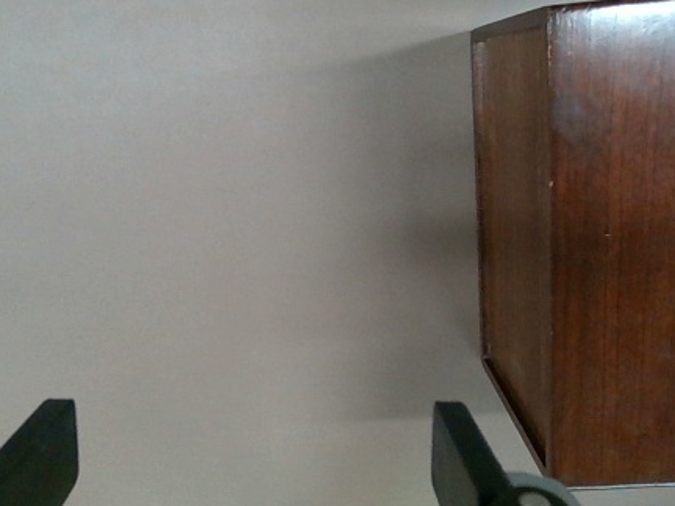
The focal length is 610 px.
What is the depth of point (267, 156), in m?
0.62
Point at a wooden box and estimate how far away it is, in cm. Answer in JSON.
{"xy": [633, 116], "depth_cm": 38.5}
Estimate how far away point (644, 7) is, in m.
0.37
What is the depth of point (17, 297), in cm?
66.7
